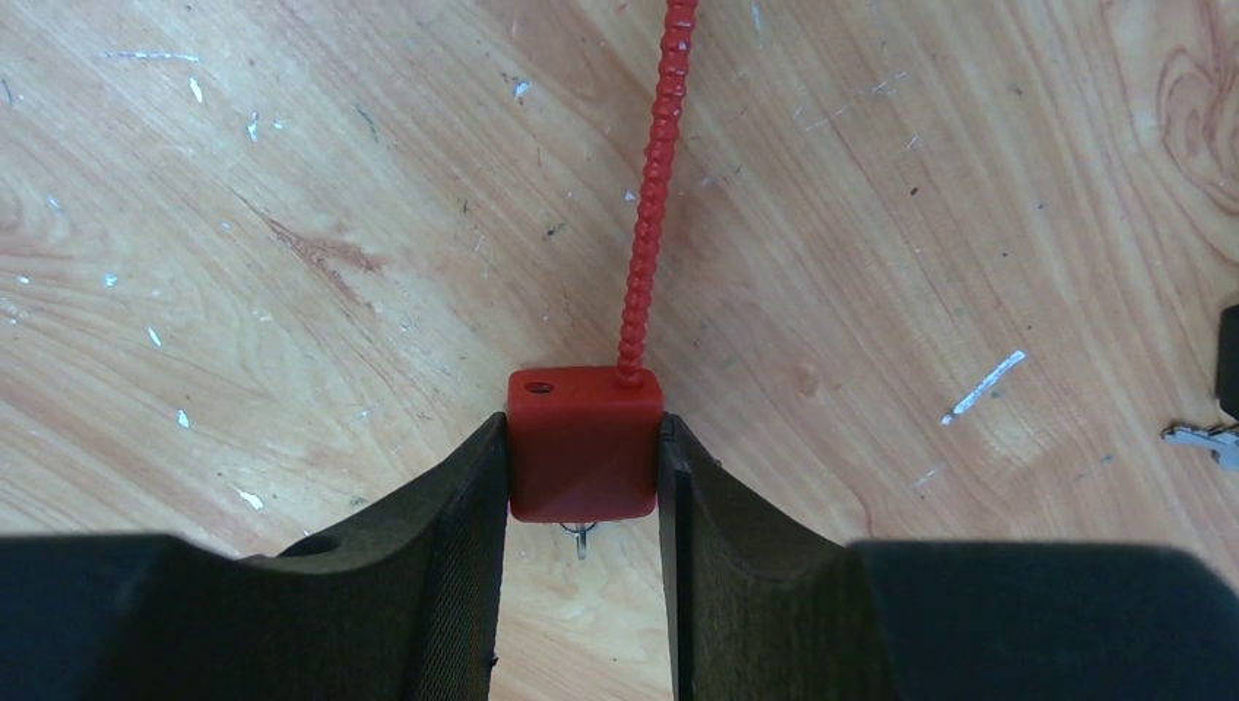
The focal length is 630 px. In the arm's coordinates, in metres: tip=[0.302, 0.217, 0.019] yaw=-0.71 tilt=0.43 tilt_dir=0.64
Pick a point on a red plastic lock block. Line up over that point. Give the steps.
Red plastic lock block: at (582, 422)
Where the gripper would land: (588, 429)
Offset right in the image ≈ -0.003 m
Offset up in the image ≈ 0.012 m
Image right, in the arm's axes = (cos(yaw), sin(yaw)) = (cos(-0.71), sin(-0.71)) = (0.758, -0.652)
Image up, in the arm's axes = (-sin(yaw), cos(yaw)) = (0.652, 0.758)
Move = offset right * image right + offset up * image up = -0.003 * (0.758, -0.652) + 0.012 * (0.652, 0.758) = (0.006, 0.011) m
Target = tip + move = (0.302, 0.217) + (0.006, 0.011) = (0.308, 0.228) m
Distance to move = sqrt(0.006^2 + 0.011^2) = 0.013 m
Lined up before the move (within 0.02 m)? 0.013 < 0.02, so yes
